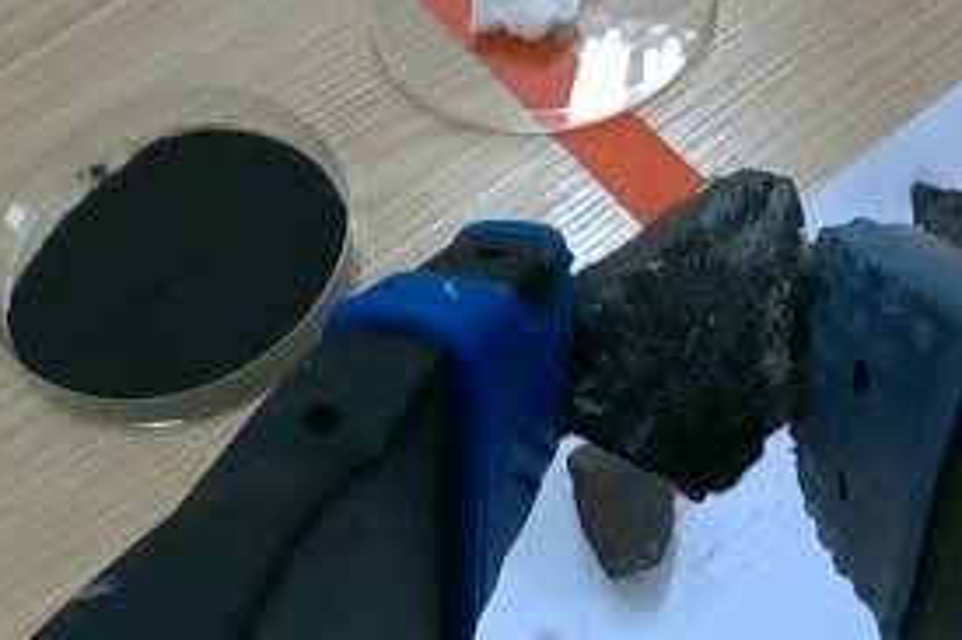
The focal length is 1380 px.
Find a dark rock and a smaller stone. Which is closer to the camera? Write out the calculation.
Dark rock: at (694, 316), depth ≈ 14.8 cm
Smaller stone: at (624, 501), depth ≈ 26.7 cm
Comparison: 14.8 < 26.7
Closer: dark rock
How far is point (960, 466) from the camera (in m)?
0.118
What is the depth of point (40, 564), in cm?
28.8
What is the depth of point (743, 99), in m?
0.339
